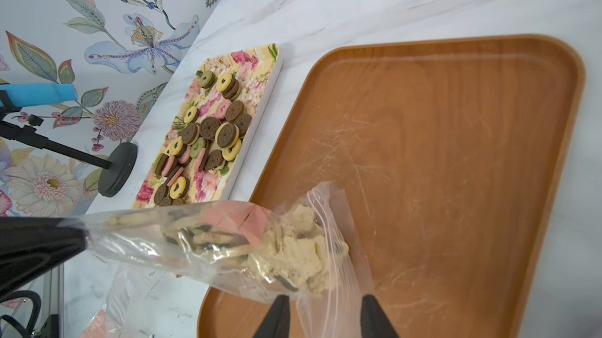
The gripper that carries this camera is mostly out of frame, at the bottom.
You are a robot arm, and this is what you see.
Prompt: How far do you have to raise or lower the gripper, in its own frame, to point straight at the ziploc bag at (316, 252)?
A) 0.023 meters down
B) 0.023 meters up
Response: A

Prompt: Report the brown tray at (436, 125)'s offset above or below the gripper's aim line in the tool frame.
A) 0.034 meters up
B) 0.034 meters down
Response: A

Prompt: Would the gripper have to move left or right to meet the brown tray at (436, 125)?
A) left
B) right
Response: B

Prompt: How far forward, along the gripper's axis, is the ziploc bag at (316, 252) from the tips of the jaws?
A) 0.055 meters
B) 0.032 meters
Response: A

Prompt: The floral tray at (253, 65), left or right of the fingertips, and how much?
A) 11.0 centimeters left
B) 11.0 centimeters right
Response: A

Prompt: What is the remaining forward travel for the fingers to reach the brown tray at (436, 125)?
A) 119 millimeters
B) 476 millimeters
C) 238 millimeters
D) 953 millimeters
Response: A

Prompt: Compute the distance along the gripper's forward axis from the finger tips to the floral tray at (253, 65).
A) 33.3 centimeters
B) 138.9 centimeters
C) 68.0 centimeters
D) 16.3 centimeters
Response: A

